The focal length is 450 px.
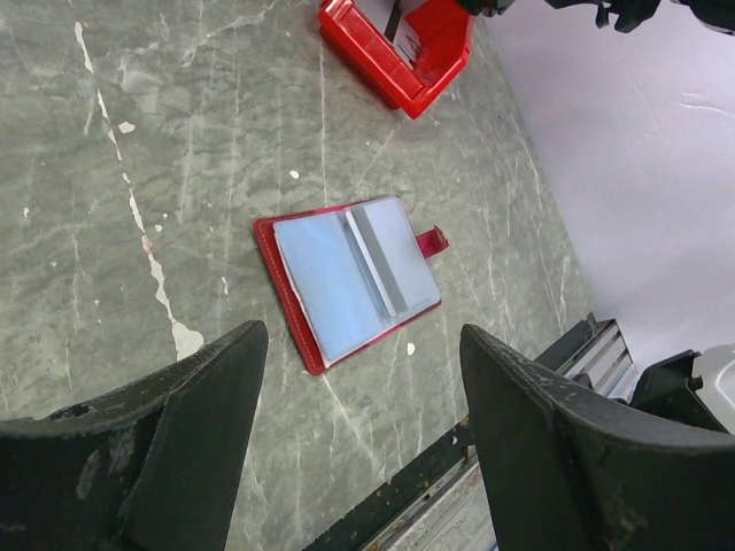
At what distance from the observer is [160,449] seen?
0.074 m

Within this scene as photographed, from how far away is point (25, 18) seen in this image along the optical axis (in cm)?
22.9

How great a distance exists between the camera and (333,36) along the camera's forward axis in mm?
375

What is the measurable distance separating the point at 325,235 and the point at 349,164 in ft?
0.280

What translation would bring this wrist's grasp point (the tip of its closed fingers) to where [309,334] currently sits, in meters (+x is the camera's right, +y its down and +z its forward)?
(-0.037, 0.016, 0.132)

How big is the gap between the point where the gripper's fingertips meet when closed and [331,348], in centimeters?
14.3

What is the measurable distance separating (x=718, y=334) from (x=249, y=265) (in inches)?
25.65

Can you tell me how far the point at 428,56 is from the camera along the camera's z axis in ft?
1.491

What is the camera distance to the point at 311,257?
0.982 feet

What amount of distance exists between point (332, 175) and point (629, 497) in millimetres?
322

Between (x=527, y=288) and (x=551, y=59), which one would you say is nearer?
(x=527, y=288)

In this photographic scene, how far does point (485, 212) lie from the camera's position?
19.95 inches

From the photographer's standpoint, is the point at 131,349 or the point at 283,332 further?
the point at 283,332

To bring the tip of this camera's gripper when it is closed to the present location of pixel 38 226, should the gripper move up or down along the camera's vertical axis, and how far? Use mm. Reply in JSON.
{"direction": "up", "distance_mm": 43}

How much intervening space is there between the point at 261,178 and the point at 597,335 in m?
0.542

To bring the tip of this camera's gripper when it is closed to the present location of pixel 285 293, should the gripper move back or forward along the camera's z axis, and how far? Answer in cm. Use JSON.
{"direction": "forward", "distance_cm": 12.7}

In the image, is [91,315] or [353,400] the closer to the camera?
[91,315]

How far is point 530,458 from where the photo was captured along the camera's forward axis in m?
0.084

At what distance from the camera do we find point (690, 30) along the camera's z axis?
55.7 cm

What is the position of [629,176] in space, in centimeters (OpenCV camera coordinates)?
(37.5, -14.6, 63.4)

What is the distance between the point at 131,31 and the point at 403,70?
0.704ft

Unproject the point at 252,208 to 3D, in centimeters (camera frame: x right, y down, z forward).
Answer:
(-7.4, -4.5, 29.1)

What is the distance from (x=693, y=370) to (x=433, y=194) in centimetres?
27.6

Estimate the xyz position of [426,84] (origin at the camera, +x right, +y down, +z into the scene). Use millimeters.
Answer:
(54, -176, 405)

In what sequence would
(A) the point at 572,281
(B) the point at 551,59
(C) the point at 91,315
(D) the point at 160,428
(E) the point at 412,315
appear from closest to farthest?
(D) the point at 160,428, (C) the point at 91,315, (E) the point at 412,315, (A) the point at 572,281, (B) the point at 551,59

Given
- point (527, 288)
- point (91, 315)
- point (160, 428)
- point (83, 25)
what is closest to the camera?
point (160, 428)

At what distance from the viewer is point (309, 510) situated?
0.257 m
